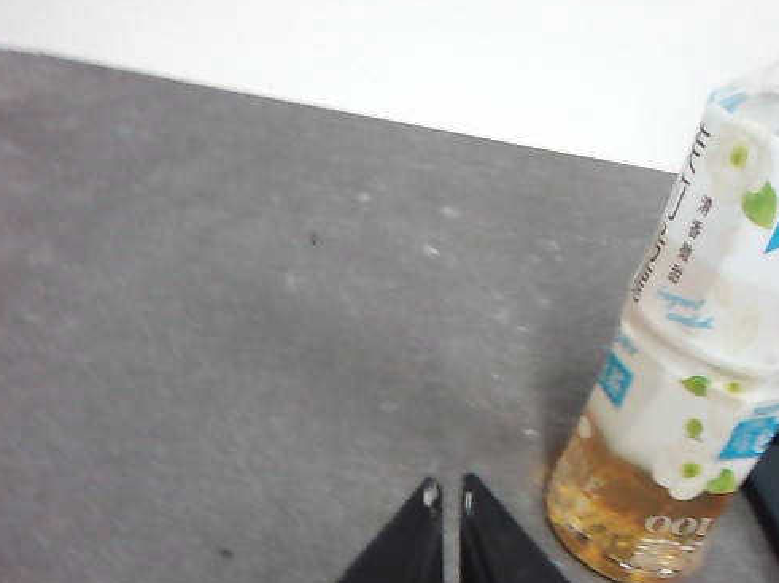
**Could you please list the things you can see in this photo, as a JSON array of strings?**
["bottle with a floral label", "grey surface", "gripper fingertips"]

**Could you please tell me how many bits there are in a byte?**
Eight bits.

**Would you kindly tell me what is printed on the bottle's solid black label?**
The label is mostly white, not black.

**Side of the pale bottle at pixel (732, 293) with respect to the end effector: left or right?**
right

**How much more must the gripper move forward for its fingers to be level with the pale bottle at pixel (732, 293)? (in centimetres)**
9.3 centimeters

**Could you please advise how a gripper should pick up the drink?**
Grip it gently around the middle and keep it upright, so that the soft plastic isn't crushed.

